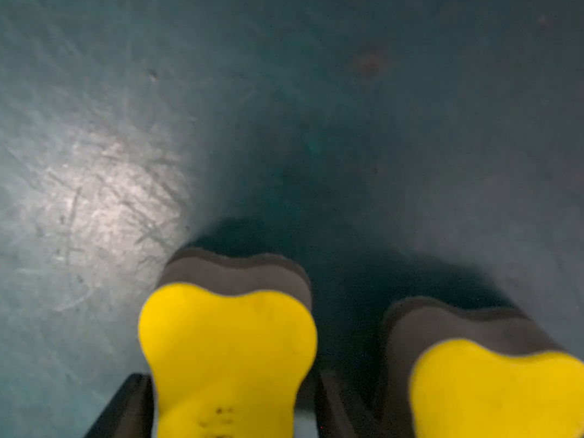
1. Tell me how far into the scene the spot at pixel 396,245 sits, measured from the camera. Answer in m.
0.099 m.
2. If I drew a straight line from the spot at pixel 480,331 to the spot at pixel 88,242, how long would it be? Answer in m.
0.095 m.
3. depth from camera for the spot at pixel 319,97
Answer in m.
0.085 m.
4. What's the 3D distance the spot at pixel 442,420 to the spot at pixel 297,225? Answer in m.
0.048 m.
5. What's the distance from my viewpoint to the spot at pixel 480,331? Answer in m.
0.091 m.
